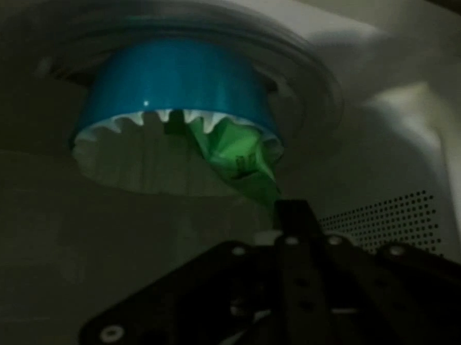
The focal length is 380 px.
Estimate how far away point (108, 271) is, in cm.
36.5
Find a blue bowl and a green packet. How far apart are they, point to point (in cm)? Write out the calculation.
Blue bowl: pixel (167, 74), depth ≈ 17.9 cm
Green packet: pixel (231, 147), depth ≈ 18.2 cm
Difference in the image plane ≈ 4.6 cm
Depth difference = 18.2 − 17.9 = 0.3 cm
Straight-line distance = √(difference in the image plane² + depth difference²) = √(4.6² + 0.3²) = 4.6 cm
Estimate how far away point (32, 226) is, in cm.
33.9
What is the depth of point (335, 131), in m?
0.299
